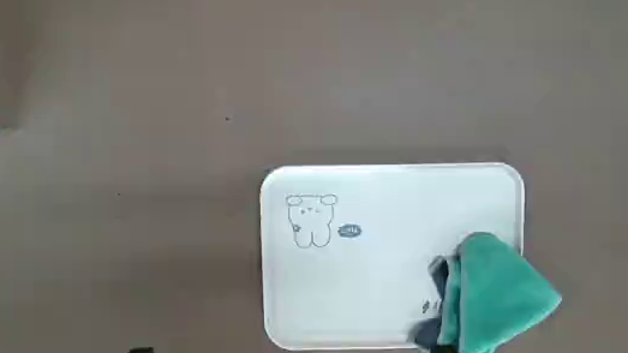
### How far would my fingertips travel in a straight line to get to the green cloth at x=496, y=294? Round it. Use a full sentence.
Distance from the claw tips to the green cloth at x=496, y=294 is estimated at 42 centimetres.

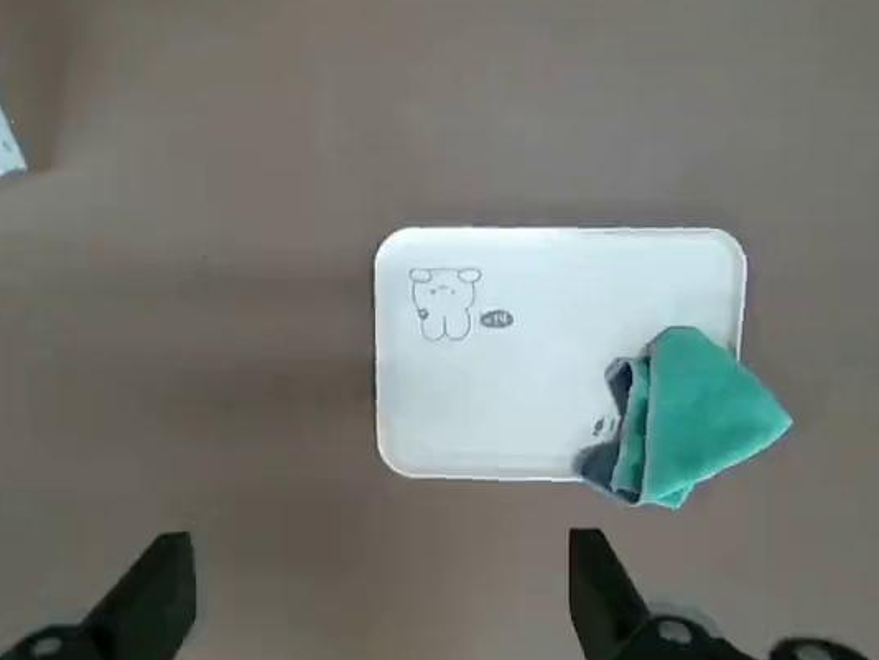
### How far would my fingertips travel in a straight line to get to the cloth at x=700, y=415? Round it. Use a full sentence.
Distance from the claw tips to the cloth at x=700, y=415 is estimated at 42 centimetres.

